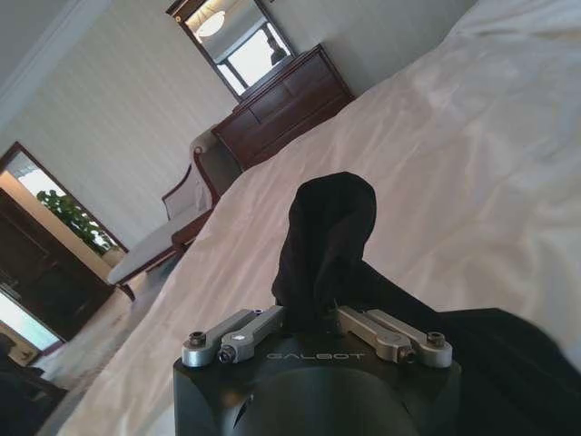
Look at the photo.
Checking: how far is the surface at column 92, row 208 from my camera right now, in metres?

4.27 m

From the camera, how far is the surface at column 16, row 205, in metres?

4.34 m

Find out if the surface at column 238, row 56 is farther than 5 m from the camera

No

I'd like to know the distance between the surface at column 101, row 131 and the surface at column 92, row 208. Give it in metres.

1.01 m

I'd like to know the distance between the surface at column 410, row 14 and the surface at column 136, row 346. Give it in metres.

3.27 m

what is distance of the surface at column 101, row 131 to the camera
Give it in metres.

3.79 m

